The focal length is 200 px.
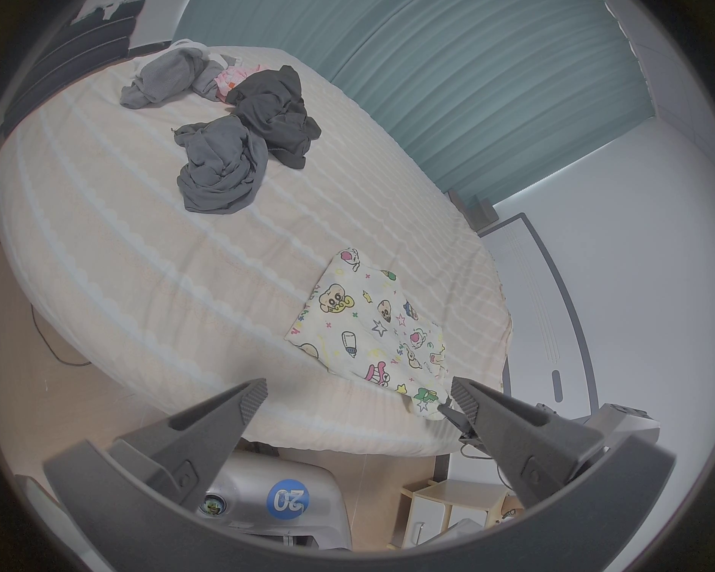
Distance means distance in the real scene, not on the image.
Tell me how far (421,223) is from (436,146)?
3.602 feet

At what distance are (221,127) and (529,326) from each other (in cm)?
140.8

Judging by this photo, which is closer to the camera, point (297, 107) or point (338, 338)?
point (338, 338)

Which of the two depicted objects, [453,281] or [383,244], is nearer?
[383,244]

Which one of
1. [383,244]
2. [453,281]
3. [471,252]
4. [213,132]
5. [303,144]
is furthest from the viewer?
[471,252]

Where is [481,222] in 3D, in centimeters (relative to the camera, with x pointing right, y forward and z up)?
(107.1, 148.3, 55.1)

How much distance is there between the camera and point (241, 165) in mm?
237

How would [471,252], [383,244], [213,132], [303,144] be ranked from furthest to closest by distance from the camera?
1. [471,252]
2. [383,244]
3. [303,144]
4. [213,132]

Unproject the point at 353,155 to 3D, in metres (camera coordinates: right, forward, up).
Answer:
(-0.015, 0.576, 0.431)

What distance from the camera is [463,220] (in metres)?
1.142

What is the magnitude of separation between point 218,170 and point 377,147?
79.3 centimetres

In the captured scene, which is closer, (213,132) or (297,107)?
(213,132)

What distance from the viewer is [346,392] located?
275 millimetres

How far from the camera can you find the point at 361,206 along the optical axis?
48.1 cm

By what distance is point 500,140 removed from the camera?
1092 millimetres

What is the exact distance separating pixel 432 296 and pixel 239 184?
537 mm

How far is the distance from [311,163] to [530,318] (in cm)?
127.3

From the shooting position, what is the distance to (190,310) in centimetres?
18.0

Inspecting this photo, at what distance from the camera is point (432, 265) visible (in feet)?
2.085

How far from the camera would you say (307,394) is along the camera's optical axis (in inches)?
9.37

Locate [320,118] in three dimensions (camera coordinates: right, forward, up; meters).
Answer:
(-0.127, 0.546, 0.578)

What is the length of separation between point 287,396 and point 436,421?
364 mm

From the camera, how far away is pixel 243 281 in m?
0.235
